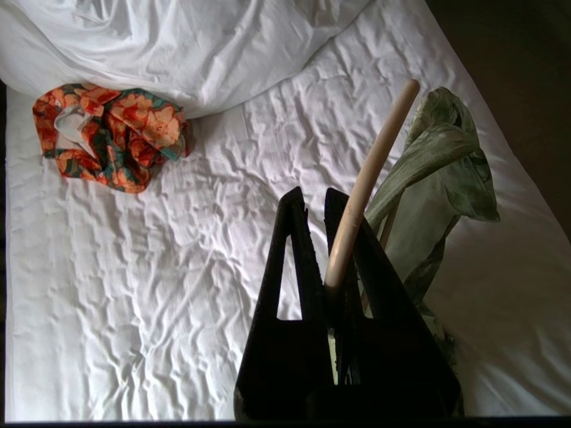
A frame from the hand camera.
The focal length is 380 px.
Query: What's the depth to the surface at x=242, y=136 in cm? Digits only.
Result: 88.2
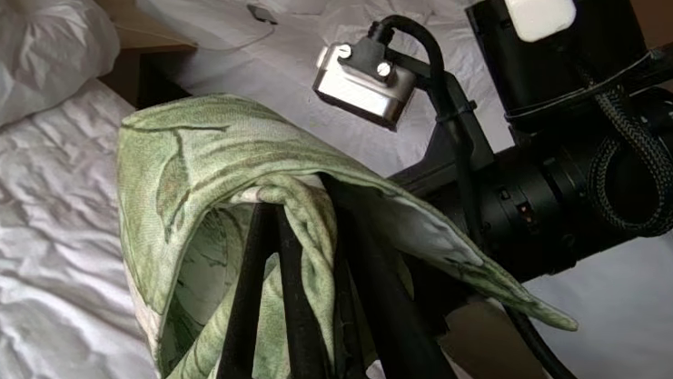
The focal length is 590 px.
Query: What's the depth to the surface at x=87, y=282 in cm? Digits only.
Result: 67.1
